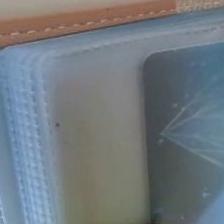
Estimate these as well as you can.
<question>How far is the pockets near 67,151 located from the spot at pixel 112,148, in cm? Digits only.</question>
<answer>1.0</answer>
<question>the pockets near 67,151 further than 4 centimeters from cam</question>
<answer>yes</answer>
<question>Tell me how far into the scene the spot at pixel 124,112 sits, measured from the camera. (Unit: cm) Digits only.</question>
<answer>8.3</answer>
